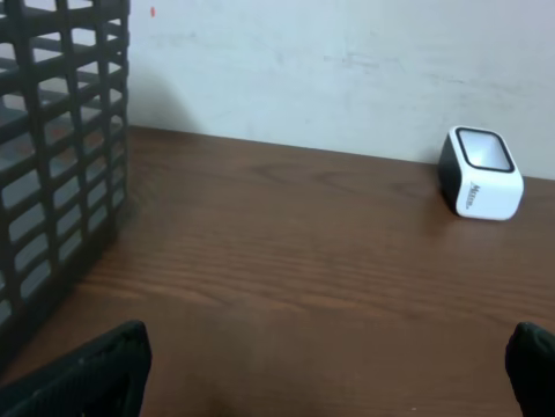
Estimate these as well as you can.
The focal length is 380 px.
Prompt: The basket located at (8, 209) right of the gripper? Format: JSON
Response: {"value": false}

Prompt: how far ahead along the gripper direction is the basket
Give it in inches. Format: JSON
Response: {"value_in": 4}

